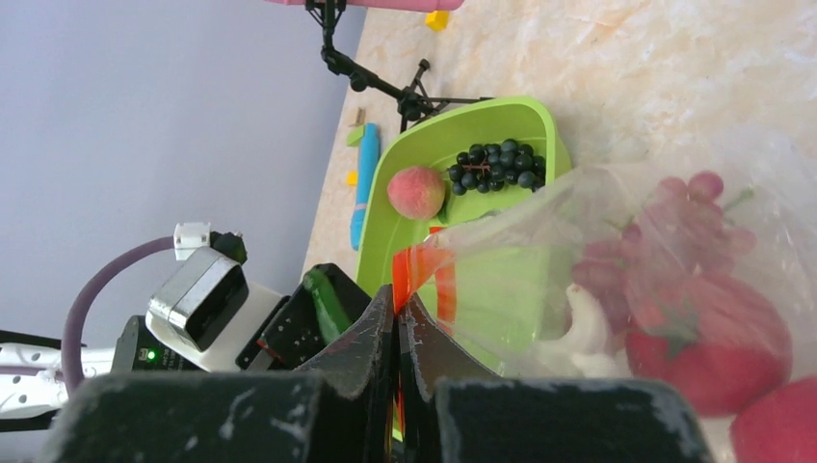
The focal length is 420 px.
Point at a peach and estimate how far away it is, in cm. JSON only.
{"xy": [415, 188], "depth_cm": 52.6}
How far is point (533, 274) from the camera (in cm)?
28.2
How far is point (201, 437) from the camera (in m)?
0.030
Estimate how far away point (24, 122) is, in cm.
61.7
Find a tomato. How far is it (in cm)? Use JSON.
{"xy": [707, 335], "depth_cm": 27.1}
